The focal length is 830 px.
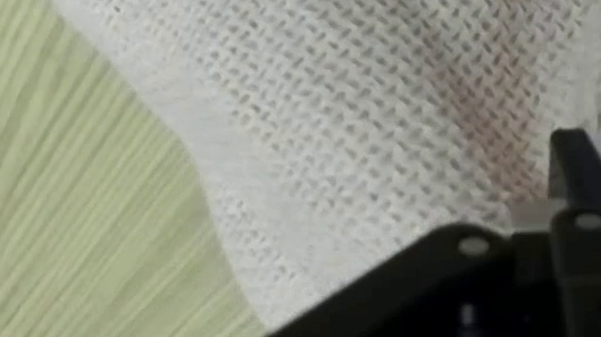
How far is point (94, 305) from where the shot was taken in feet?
1.393

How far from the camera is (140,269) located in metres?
0.401

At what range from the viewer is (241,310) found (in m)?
0.385

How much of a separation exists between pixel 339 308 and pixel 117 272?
1.029 ft

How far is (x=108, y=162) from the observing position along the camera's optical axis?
37.9 cm

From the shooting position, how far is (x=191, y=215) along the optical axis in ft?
1.222

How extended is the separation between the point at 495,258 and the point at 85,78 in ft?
0.912

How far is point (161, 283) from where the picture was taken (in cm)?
39.9

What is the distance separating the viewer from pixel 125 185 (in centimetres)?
38.1

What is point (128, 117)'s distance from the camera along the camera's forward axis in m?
0.362

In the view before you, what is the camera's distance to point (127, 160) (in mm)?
374

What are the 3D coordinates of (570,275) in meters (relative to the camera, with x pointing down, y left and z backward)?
(0.014, -0.035, -0.105)

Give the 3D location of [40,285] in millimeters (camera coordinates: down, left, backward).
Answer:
(55, 122, -435)

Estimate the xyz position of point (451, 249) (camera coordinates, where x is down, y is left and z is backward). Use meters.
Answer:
(0.012, -0.022, -0.118)
